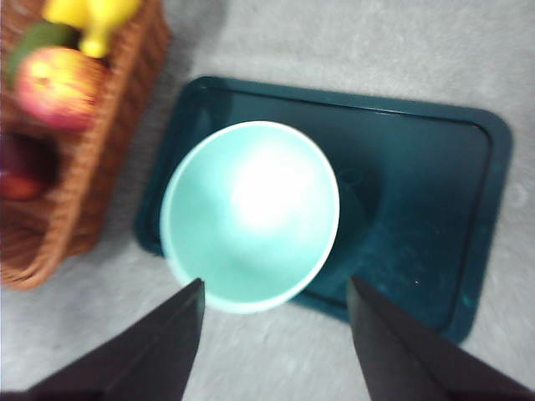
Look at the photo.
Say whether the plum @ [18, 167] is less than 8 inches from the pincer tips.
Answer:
no
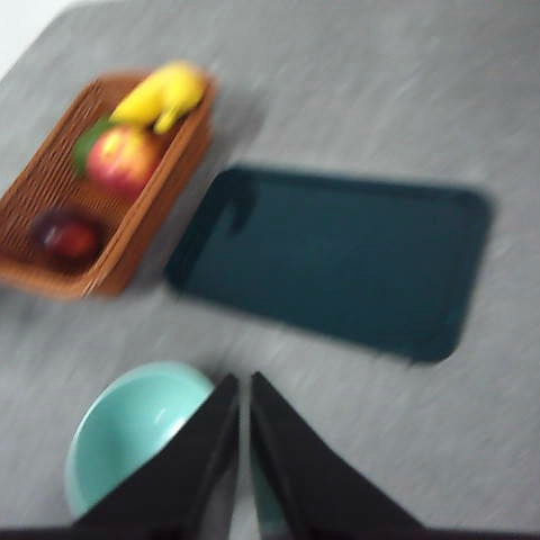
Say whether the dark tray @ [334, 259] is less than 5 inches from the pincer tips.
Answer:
no
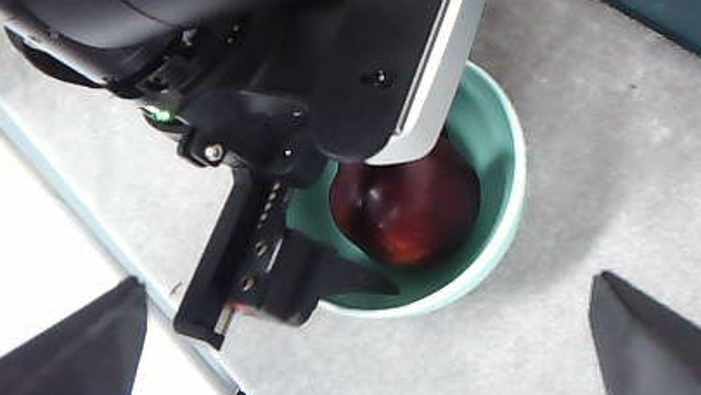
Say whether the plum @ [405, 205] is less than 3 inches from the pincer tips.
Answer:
no
